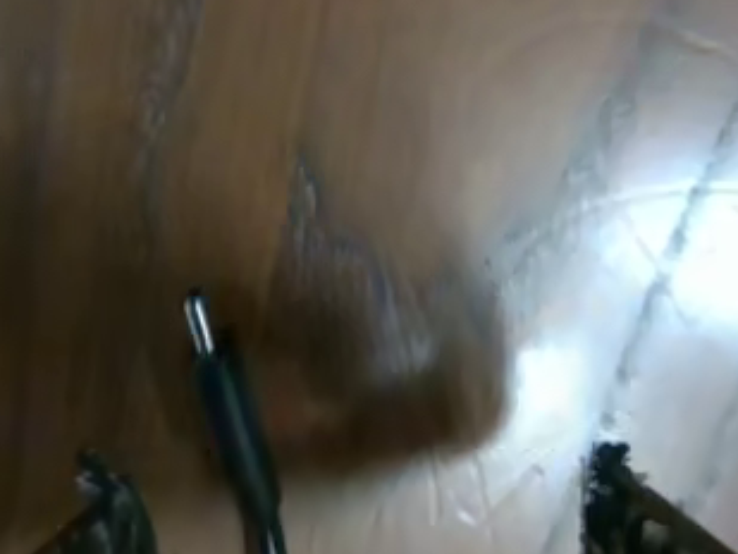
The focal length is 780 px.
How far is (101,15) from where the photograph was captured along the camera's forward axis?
93 mm

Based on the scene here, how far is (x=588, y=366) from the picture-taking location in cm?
11.4

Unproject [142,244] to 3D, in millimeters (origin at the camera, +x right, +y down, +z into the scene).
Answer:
(-30, -4, 100)

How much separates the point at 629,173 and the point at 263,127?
0.050 metres

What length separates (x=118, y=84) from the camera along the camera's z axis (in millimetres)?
95

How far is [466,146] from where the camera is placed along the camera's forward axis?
0.339 feet

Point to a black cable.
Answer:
[232,419]

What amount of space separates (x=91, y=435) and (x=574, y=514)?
0.073 metres

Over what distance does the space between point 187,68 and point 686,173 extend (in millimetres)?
69

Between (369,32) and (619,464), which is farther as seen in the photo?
(619,464)

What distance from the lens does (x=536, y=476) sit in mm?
118

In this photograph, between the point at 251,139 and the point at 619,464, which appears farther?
the point at 619,464

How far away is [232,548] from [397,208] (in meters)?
0.055

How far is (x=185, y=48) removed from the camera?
0.095m

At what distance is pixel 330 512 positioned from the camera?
0.115 m

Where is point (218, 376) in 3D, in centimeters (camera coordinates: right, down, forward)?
(-2.1, 1.4, 10.6)

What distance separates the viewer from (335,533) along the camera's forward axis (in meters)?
0.116
